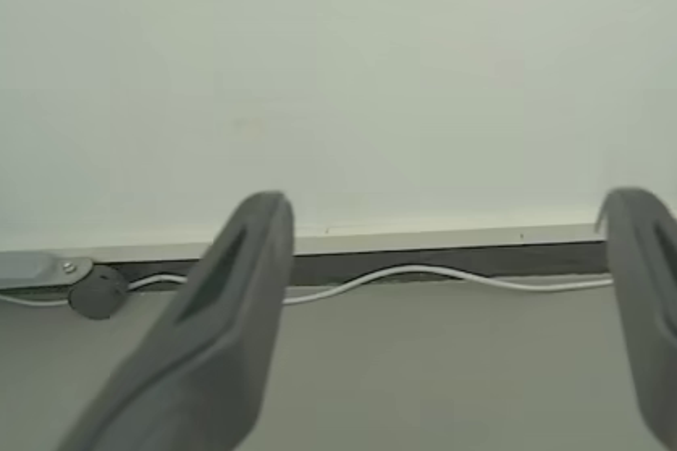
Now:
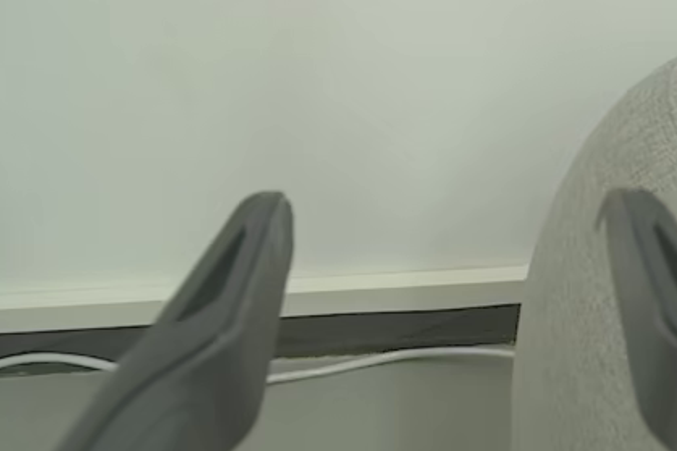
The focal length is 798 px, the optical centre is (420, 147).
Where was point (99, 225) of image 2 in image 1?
[457, 175]
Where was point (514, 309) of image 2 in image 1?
out of view
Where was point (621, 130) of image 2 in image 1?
out of view
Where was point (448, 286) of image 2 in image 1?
out of view
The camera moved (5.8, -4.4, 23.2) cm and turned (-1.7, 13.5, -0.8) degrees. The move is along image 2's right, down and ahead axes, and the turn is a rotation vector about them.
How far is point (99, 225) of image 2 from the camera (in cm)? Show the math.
Match in image 1: (457, 175)
Lens distortion: small
With the camera's turn undone = (457, 175) rotated by (1.7, -13.5, 0.8) degrees = (267, 151)
Shift in x = 267 - 99 = 168 px
Pixels from centre = 267 - 420 = -153 px
Depth = (focal length * move right - pixels from centre * move ahead) / shift = (798 * 5.8 - (-153) * 23.2) / 168 = (4628.4 - (-3549.6)) / 168 = 8178 / 168 = 48.7 cm
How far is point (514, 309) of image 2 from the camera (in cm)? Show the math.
Match in image 1: out of view, so can't triangulate
Depth by eye ≈ 52.1 cm
